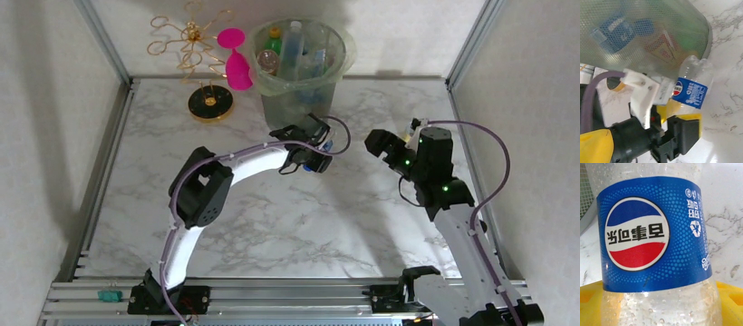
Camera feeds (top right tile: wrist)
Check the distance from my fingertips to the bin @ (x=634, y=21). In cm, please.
22 centimetres

